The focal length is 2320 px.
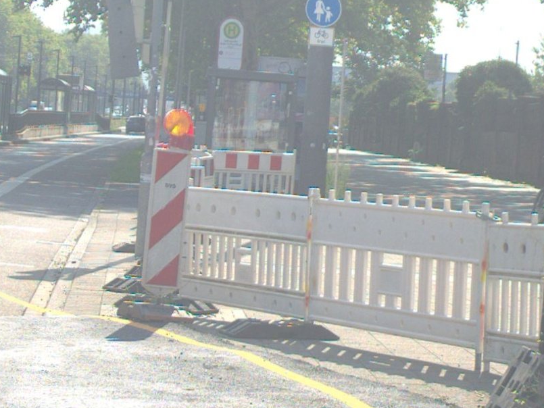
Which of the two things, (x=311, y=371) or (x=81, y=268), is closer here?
(x=311, y=371)

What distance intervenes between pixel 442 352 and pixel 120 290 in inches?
206

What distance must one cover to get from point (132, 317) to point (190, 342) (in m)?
2.62

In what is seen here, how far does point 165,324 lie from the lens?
56.1 ft

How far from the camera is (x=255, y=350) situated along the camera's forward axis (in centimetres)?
1653

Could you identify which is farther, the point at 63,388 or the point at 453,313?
the point at 453,313

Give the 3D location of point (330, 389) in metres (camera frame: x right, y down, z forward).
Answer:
(0.34, 1.07, 13.49)

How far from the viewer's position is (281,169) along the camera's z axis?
39830 mm

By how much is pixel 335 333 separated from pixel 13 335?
2420mm

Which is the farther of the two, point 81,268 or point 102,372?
point 81,268

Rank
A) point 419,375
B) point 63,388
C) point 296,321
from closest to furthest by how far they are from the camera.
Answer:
point 63,388
point 419,375
point 296,321

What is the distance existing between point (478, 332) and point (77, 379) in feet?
10.4

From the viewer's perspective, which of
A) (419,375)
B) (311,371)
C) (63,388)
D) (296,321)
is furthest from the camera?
(296,321)

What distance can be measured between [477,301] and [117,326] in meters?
3.04

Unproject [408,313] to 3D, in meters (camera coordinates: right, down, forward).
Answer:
(0.96, 0.77, 16.42)

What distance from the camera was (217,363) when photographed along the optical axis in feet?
48.0

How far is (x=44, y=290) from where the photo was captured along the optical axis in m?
21.5

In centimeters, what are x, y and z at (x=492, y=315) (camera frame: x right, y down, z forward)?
(148, 74, 1556)

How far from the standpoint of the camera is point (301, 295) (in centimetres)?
1778

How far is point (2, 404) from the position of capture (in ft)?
41.3

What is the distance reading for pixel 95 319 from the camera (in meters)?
18.5

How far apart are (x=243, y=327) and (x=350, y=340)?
142cm

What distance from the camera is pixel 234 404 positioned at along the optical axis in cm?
1289
